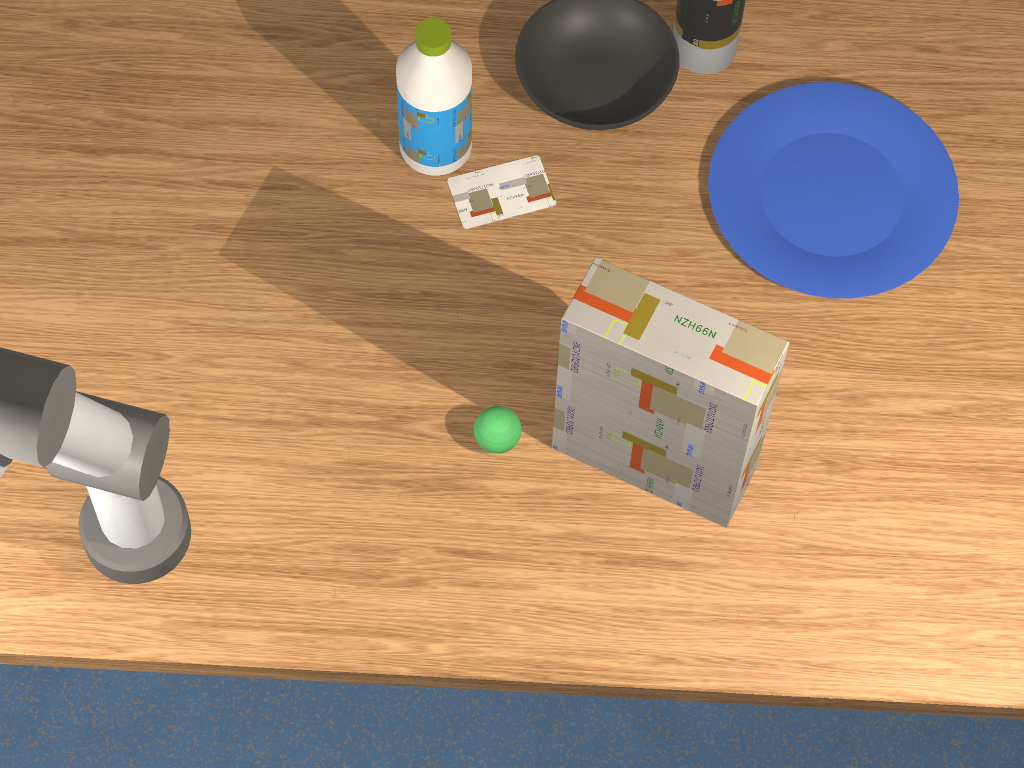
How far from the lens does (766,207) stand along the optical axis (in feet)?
6.972

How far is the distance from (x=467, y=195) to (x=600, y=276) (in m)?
0.331

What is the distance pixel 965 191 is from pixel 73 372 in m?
0.918

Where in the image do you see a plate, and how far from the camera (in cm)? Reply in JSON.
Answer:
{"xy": [833, 190], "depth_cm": 213.4}

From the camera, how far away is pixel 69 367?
154.0 centimetres

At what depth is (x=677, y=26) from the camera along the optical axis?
2.157 meters

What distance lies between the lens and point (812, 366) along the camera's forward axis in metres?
2.061

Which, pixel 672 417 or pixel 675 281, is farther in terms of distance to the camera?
pixel 675 281

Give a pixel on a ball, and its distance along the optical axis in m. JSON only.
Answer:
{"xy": [497, 429], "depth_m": 1.988}

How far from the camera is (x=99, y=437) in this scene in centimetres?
169.3

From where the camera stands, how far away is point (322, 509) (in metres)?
1.996

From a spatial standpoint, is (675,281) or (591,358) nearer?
(591,358)

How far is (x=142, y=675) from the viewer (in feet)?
9.425

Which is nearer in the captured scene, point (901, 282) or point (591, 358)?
point (591, 358)

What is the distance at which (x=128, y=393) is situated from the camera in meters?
2.040

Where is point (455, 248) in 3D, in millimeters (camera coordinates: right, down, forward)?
(-49, -119, 2106)

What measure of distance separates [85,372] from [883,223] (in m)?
0.706

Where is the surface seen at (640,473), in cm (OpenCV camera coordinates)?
(10.6, 7.4, 198.2)

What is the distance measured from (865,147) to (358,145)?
45.3cm
